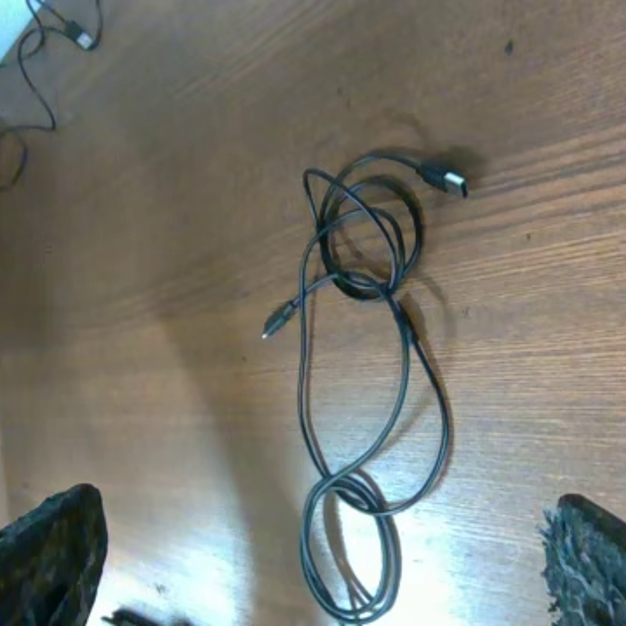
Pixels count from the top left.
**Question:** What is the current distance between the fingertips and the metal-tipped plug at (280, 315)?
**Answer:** about 33.0 cm

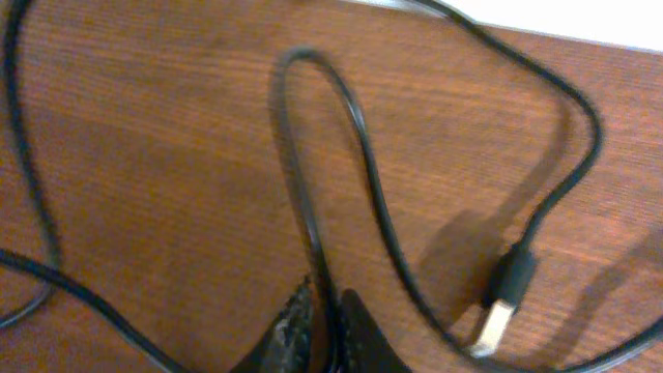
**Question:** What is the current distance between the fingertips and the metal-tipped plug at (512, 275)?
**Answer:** about 5.4 cm

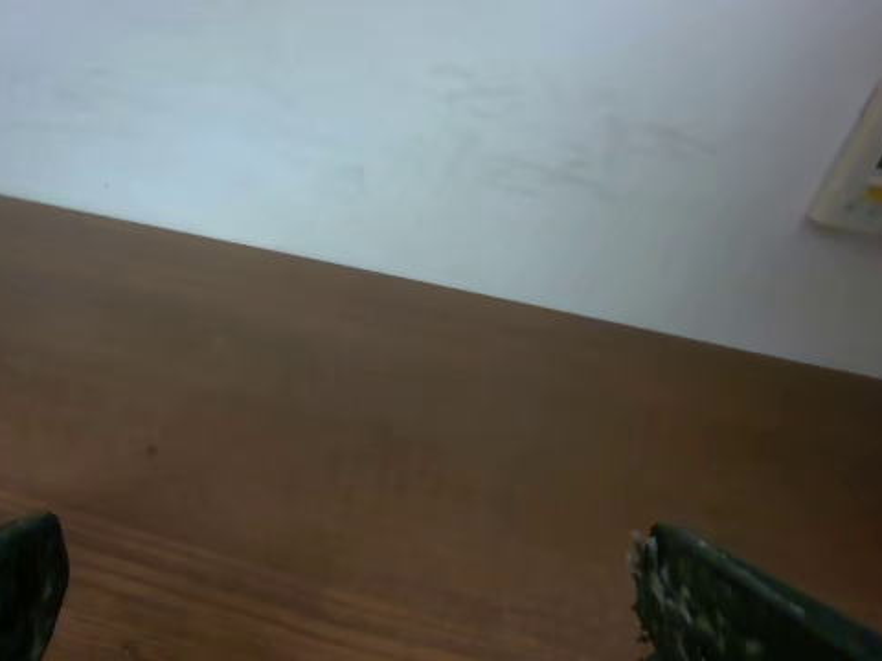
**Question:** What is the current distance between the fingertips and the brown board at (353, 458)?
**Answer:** about 28.2 cm

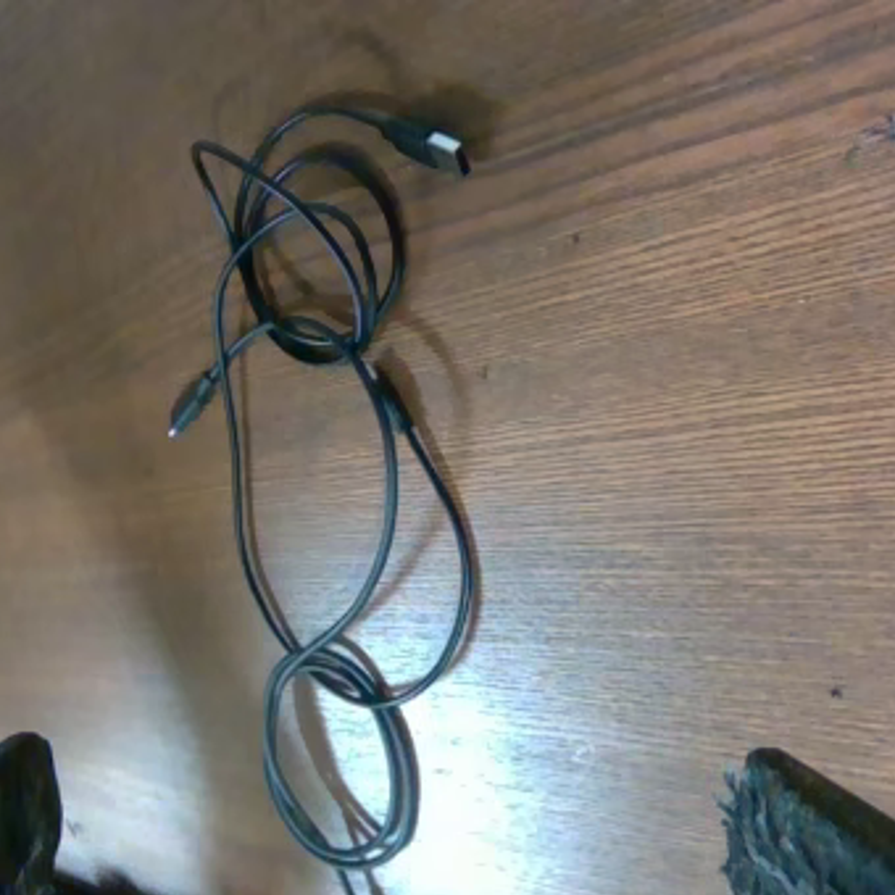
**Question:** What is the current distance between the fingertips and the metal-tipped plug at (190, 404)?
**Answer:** about 31.1 cm

